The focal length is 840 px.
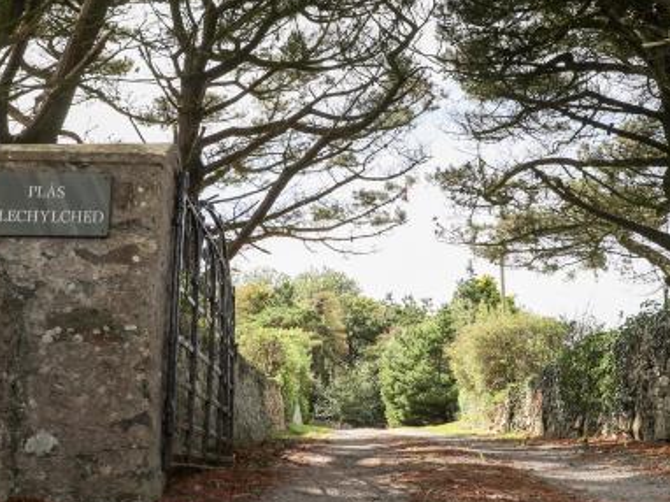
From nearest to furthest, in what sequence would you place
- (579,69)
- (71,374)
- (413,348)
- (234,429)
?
(71,374) → (234,429) → (579,69) → (413,348)

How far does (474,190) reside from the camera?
43.0 feet

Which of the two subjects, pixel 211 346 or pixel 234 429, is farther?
pixel 234 429

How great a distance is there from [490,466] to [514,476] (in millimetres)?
1262

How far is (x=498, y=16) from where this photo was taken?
33.9 feet

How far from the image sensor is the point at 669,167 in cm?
1164

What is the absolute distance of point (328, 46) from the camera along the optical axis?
10.7 m

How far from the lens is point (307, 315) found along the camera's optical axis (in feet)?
132

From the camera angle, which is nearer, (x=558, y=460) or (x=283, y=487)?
(x=283, y=487)

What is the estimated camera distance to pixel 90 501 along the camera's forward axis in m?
5.05

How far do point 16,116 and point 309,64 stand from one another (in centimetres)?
352

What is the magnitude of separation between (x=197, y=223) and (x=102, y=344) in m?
1.75

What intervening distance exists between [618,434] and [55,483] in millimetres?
8495

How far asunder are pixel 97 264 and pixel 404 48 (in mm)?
7028

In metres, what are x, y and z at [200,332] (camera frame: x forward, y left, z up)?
(7.57, 1.18, -0.70)

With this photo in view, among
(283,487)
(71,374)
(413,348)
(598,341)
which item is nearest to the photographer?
(71,374)

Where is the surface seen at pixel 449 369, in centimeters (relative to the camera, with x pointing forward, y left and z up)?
(3058, -414, -420)

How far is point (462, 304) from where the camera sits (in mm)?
33053

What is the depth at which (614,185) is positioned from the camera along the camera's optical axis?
13638 millimetres

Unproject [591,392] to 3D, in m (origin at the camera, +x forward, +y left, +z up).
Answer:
(12.87, -3.90, -2.13)

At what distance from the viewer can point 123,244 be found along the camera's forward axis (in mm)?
5228

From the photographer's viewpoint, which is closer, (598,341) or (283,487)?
(283,487)

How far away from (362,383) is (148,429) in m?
33.7
